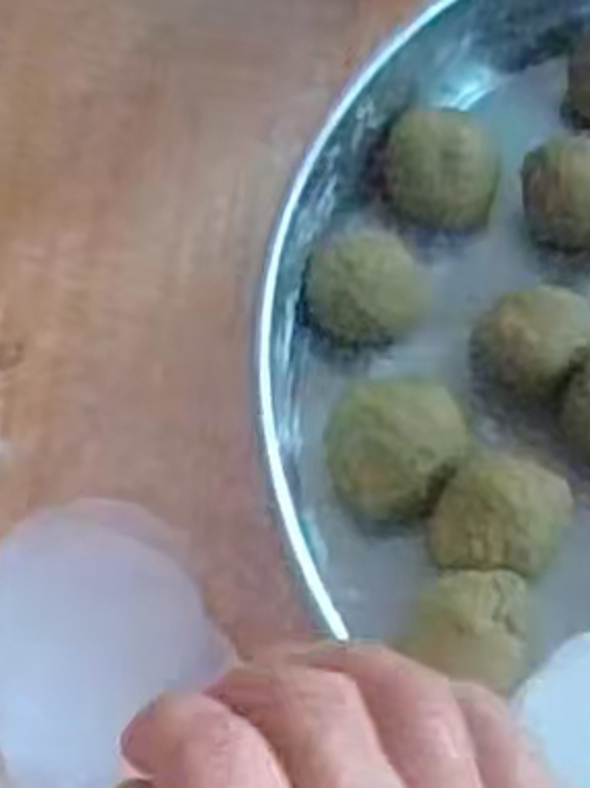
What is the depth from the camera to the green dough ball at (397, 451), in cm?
54.6
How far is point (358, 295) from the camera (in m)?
0.56
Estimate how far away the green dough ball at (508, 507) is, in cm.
53.3
